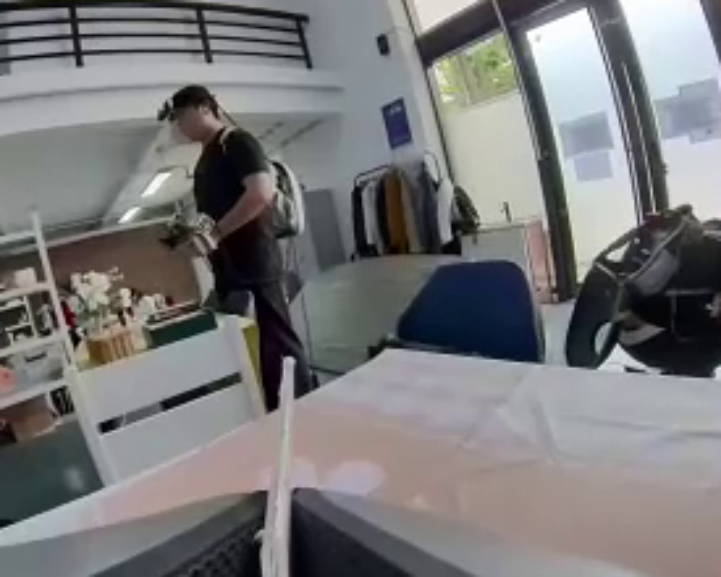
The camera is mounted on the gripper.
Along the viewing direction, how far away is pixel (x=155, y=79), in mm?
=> 2851 millimetres
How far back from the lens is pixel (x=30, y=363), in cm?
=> 242.7 centimetres
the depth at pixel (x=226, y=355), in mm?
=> 771 millimetres
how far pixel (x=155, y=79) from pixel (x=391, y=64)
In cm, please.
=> 223.6 centimetres
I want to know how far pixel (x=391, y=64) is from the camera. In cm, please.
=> 367.4 centimetres
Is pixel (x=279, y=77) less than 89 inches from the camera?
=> no
